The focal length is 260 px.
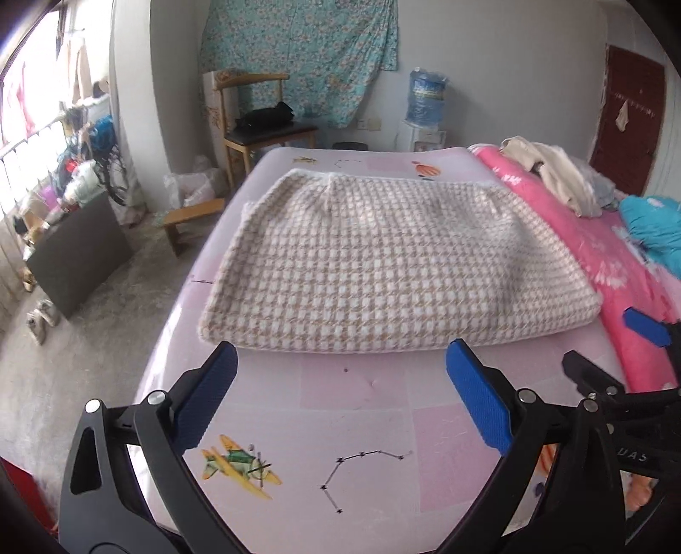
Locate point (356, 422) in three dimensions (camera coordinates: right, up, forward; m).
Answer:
(0.012, -0.124, 0.190)

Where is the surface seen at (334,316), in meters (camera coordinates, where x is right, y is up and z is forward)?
(-0.006, -0.039, 0.224)

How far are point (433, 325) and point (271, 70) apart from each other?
1.86 metres

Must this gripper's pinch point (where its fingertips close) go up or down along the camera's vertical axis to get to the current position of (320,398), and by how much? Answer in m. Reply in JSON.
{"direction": "down", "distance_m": 0.074}

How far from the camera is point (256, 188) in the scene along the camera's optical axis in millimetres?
475

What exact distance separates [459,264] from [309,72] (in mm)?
1759

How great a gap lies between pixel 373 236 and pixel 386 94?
1745 millimetres

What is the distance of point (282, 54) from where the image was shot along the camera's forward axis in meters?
1.25

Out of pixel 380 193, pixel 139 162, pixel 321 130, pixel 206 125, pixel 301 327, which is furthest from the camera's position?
pixel 321 130

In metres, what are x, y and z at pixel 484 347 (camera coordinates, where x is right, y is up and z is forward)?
(0.152, -0.080, 0.240)

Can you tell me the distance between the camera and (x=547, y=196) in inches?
17.62

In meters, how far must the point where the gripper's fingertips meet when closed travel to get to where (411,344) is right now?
0.11

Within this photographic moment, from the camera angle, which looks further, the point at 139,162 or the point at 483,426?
the point at 139,162

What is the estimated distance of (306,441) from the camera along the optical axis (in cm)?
17.7

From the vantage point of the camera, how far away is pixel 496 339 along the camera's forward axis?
0.22 m

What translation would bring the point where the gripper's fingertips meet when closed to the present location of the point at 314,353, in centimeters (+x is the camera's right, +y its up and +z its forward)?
(-2.5, -4.2, 10.4)

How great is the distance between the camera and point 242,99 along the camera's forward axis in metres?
1.41

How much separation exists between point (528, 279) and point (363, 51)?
1.79 meters

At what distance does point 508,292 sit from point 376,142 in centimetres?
181.3

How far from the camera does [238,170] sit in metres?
1.43

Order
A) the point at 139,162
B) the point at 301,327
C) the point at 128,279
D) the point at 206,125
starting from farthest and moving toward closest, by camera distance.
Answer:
1. the point at 206,125
2. the point at 139,162
3. the point at 128,279
4. the point at 301,327

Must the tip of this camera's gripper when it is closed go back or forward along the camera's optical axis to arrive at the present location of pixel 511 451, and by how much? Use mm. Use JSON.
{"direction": "back", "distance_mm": 86}

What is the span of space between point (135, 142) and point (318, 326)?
5.413 ft

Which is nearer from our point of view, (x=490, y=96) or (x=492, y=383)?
(x=492, y=383)

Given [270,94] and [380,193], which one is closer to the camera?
[380,193]

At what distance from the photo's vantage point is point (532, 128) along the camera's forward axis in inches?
62.09

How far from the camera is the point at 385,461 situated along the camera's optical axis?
6.50 inches
